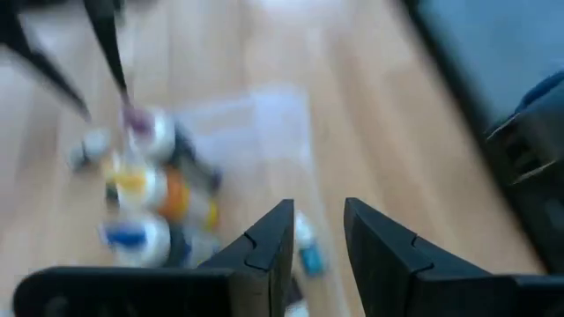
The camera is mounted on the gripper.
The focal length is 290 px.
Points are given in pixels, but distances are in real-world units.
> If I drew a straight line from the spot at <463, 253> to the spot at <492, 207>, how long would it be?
4.8 cm
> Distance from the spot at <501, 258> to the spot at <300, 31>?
30.5 cm
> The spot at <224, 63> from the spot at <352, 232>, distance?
30.1 cm
